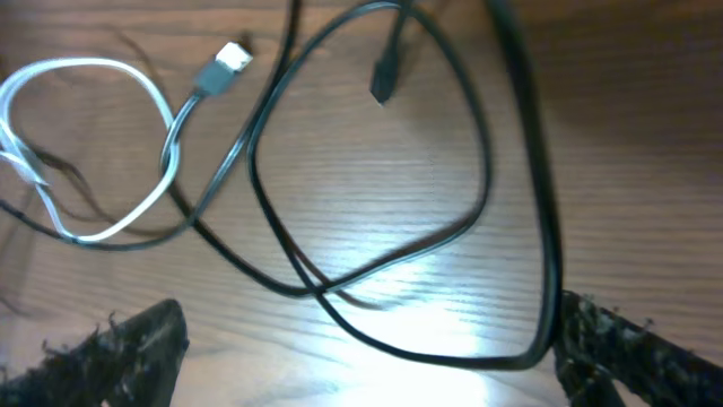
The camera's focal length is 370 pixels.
[request] camera to the point at (223, 250) distance pls
[reply] 23.4 centimeters
[request] How far from the camera would you say the point at (663, 106) is?
[reply] 14.8 centimeters
[request] Estimate depth: the point at (641, 106).
[reply] 15.0 centimeters
[request] quick q: the point at (400, 154) under 40 centimeters from the cam?
[reply] Yep
[request] How far away does the point at (377, 27) sit from the point where this was shot?
[reply] 17.9 centimeters
[request] What's the distance from my viewpoint to the point at (708, 167)?
[reply] 14.7 centimeters
[request] Between the point at (710, 153) and the point at (223, 250), what's the distance?
[reply] 24.9 centimeters
